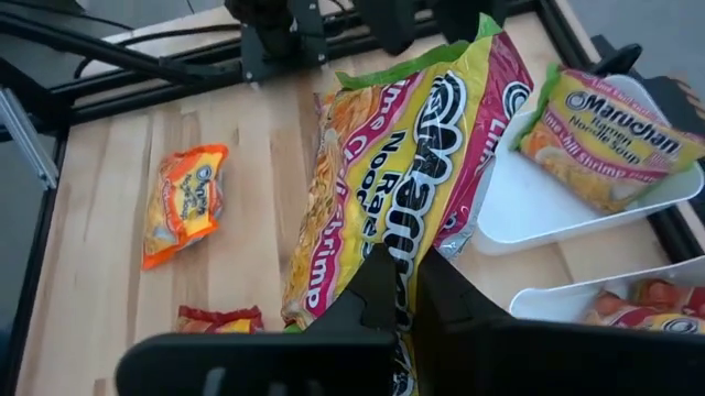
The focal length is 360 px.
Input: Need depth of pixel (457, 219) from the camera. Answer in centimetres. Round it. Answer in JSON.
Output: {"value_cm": 11}
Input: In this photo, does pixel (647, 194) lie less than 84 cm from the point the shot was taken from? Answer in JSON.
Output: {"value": true}
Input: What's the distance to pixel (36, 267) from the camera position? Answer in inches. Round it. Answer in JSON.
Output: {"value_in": 18}
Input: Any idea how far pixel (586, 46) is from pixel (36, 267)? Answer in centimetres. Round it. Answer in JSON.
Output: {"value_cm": 77}
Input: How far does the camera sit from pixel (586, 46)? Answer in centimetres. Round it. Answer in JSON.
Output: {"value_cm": 45}
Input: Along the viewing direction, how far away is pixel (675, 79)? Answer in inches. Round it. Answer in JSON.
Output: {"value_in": 53}
